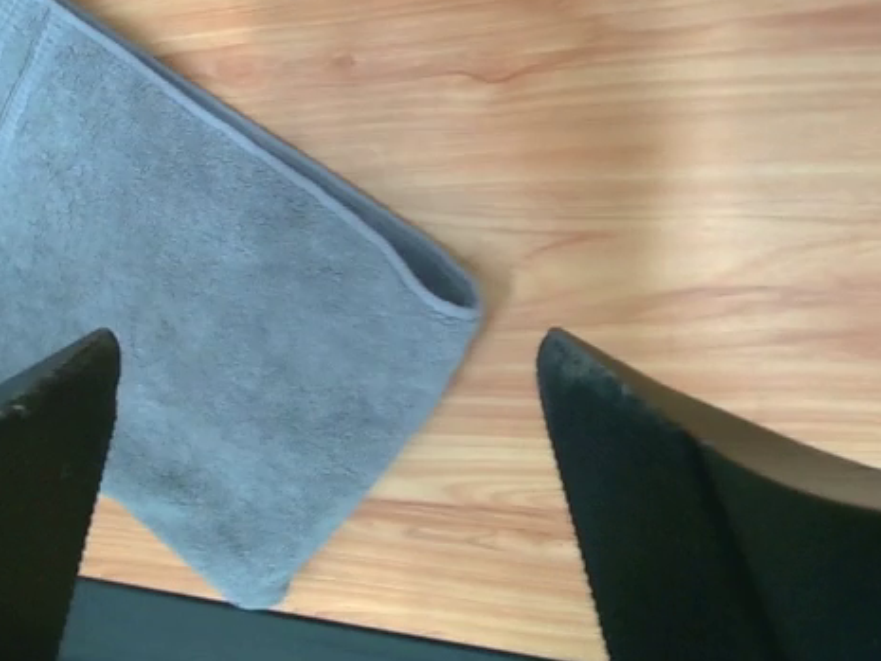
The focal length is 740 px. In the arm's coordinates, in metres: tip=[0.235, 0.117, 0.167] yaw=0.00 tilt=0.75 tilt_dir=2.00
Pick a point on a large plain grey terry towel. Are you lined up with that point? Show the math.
Large plain grey terry towel: at (25, 184)
Where the gripper would land, going straight down: (473, 233)
Gap right in the picture ≈ -0.203 m
Gap up in the picture ≈ 0.015 m
Picture right, in the arm's axes = (cos(yaw), sin(yaw)) = (cos(0.00), sin(0.00)) = (1.000, 0.000)
Picture up, in the arm's axes = (-sin(yaw), cos(yaw)) = (0.000, 1.000)
Move = gap right × picture right + gap up × picture up = -0.203 × (1.000, 0.000) + 0.015 × (0.000, 1.000) = (-0.203, 0.015) m
Target = tip + move = (0.235, 0.117) + (-0.203, 0.015) = (0.032, 0.132) m
Length of the move = √((-0.203)² + 0.015²) = 0.204 m
Lined up (within 0.02 m)? 0.204 ≥ 0.02, so no
